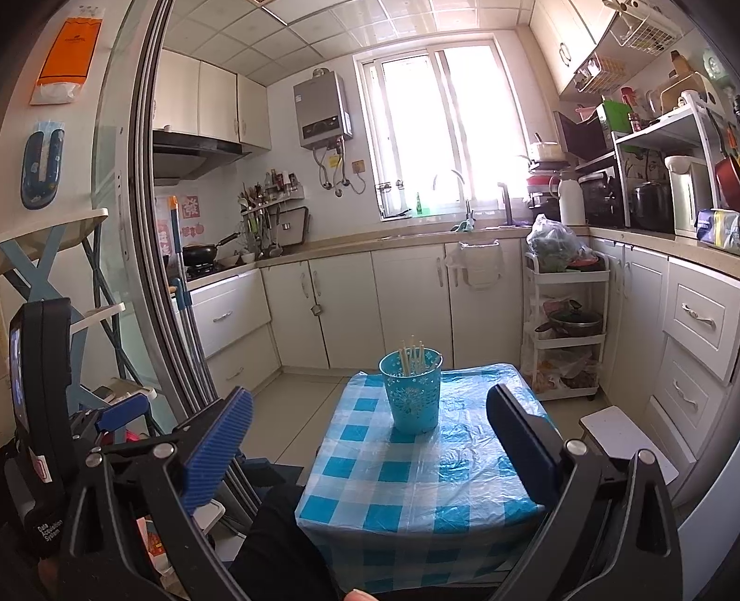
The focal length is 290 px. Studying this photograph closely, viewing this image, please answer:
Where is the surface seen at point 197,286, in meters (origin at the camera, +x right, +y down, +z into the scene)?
(-0.816, -0.071, 1.185)

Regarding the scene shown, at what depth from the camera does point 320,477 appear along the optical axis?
0.463 meters

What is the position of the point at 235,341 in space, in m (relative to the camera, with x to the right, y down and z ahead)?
(-0.724, 0.215, 1.420)

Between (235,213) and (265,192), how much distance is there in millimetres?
321

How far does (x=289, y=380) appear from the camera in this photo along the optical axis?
68.88 inches

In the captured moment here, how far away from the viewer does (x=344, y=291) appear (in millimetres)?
1523

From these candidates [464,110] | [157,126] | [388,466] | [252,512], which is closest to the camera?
[388,466]

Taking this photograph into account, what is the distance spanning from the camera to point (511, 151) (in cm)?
156.1

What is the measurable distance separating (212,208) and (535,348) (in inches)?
89.56

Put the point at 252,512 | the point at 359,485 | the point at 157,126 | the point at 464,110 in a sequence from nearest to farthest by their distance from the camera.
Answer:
the point at 359,485, the point at 252,512, the point at 157,126, the point at 464,110

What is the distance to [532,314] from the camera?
3.759 ft

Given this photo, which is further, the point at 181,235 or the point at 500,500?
the point at 181,235

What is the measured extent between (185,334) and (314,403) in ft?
3.146

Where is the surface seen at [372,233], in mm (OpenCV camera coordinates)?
(17, -458, 1922)

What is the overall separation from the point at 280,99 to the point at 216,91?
0.620 m

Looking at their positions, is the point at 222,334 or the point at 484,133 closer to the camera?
the point at 222,334

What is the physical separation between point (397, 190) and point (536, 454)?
196.9 centimetres

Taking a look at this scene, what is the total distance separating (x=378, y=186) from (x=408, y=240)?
71.0 cm

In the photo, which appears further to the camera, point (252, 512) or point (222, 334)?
point (222, 334)

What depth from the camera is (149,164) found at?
1.374 feet

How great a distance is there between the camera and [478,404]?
618 mm

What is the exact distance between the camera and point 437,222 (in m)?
1.807

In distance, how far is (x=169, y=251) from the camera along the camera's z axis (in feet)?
5.076
